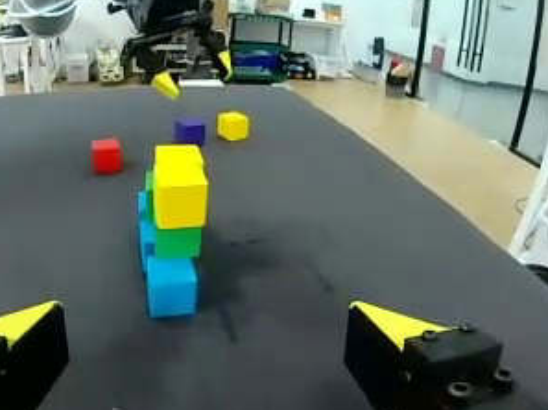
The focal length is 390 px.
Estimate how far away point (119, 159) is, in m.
0.428
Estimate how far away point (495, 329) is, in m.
0.225
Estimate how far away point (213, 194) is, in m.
0.397
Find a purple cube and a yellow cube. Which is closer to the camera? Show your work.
Purple cube: at (190, 130), depth ≈ 49.6 cm
Yellow cube: at (181, 185), depth ≈ 22.5 cm
Comparison: 22.5 < 49.6
Closer to the camera: yellow cube
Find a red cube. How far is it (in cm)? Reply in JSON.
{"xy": [107, 152], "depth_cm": 42.1}
